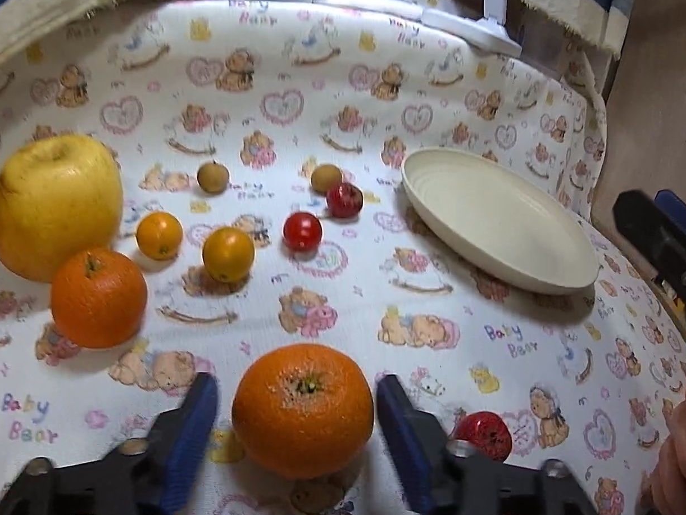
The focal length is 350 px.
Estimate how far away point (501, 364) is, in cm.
16.7
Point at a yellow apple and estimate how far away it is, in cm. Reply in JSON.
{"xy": [55, 206], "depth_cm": 13.9}
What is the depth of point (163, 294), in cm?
18.0
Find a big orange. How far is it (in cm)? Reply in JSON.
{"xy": [303, 409], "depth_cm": 9.9}
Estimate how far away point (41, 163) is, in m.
0.139
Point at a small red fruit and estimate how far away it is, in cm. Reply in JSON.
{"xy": [482, 436], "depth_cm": 11.7}
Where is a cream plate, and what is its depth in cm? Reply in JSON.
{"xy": [500, 219], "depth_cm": 26.4}
